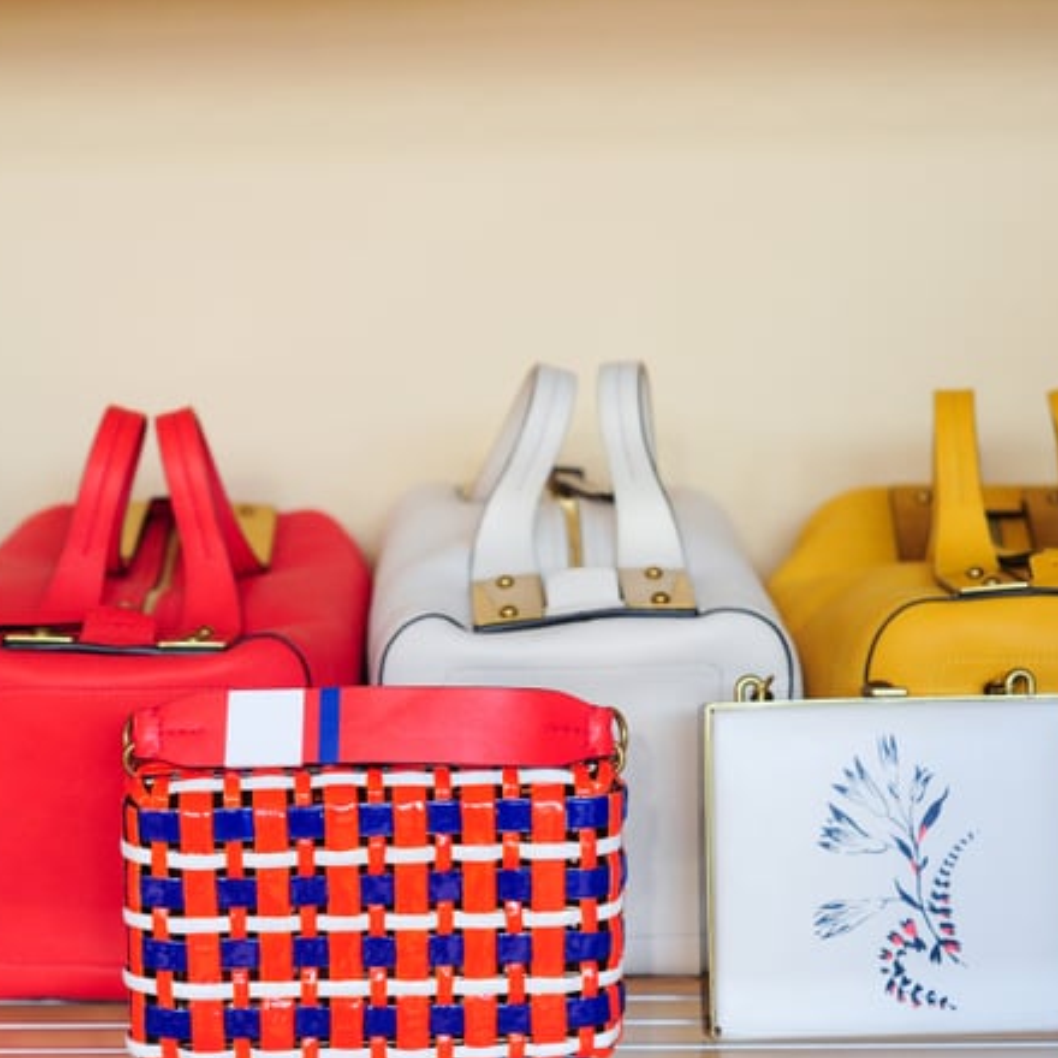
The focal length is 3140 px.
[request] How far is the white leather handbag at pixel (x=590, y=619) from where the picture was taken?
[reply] 151.8 cm.
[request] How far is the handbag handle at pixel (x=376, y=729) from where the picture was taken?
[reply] 143.9 cm.
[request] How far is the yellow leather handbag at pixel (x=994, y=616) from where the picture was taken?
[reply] 149.3 cm.
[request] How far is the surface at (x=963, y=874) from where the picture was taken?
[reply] 147.6 cm.
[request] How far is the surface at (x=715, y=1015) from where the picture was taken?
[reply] 148.5 cm.
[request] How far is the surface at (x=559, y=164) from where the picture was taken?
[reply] 173.3 cm.
